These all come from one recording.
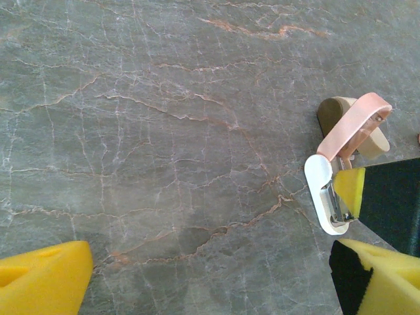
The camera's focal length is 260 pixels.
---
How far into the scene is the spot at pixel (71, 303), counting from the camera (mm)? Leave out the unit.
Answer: 83
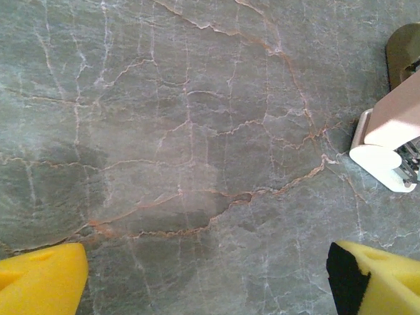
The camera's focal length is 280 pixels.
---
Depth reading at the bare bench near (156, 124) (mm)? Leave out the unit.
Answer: 117
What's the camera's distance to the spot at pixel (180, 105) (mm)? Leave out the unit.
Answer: 123
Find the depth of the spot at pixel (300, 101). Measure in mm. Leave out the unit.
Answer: 156
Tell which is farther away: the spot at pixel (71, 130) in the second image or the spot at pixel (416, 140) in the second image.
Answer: spot at pixel (416, 140) in the second image
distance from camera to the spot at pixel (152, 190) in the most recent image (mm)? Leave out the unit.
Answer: 115
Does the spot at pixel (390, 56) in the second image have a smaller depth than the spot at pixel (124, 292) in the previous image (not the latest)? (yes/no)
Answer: No.
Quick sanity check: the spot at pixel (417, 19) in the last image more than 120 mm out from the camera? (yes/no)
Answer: Yes.
